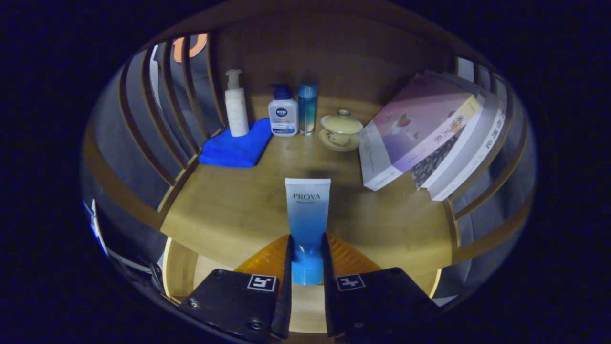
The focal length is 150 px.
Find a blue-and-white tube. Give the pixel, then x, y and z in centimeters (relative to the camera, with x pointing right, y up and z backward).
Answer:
(307, 217), at (-0.2, -4.3, -12.7)

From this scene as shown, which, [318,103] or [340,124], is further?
[318,103]

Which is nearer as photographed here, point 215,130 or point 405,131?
point 405,131

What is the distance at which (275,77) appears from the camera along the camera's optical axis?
25.5 centimetres

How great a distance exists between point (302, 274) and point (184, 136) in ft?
1.073

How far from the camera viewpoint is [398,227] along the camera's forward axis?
0.633 feet

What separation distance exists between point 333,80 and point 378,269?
338 mm

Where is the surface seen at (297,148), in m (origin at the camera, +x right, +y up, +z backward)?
(-0.025, 0.062, -0.315)

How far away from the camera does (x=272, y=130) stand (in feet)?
1.071

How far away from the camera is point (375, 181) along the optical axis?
0.226 meters

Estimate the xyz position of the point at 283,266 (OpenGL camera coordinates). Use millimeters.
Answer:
(-17, -69, -81)

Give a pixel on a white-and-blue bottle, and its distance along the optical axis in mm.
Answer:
(283, 112), 281 mm

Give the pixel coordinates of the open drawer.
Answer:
[305,306]

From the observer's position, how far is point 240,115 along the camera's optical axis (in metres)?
0.290

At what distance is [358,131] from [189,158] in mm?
350

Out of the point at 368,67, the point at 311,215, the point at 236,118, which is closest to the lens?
the point at 311,215

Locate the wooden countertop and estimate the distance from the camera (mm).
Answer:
[229, 210], 207 mm

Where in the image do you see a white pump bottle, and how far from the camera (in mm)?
(236, 105), 267 mm

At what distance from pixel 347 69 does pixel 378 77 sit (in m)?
0.067

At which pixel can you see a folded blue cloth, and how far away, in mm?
(236, 145), 280 mm

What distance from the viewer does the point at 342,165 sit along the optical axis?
28.4 centimetres

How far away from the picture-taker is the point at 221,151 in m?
0.263

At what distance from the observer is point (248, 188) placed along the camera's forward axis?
0.238 metres
